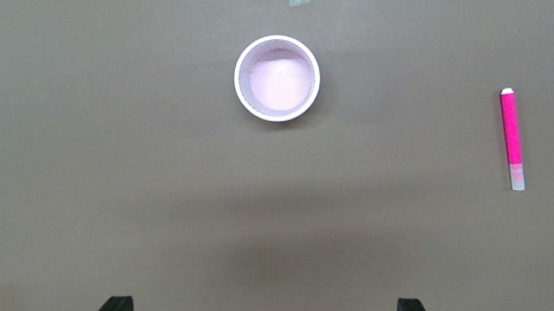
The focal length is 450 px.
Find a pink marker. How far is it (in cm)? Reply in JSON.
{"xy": [510, 114], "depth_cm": 55.9}
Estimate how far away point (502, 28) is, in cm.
55.3
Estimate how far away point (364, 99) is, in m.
0.57
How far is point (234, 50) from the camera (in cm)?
56.1
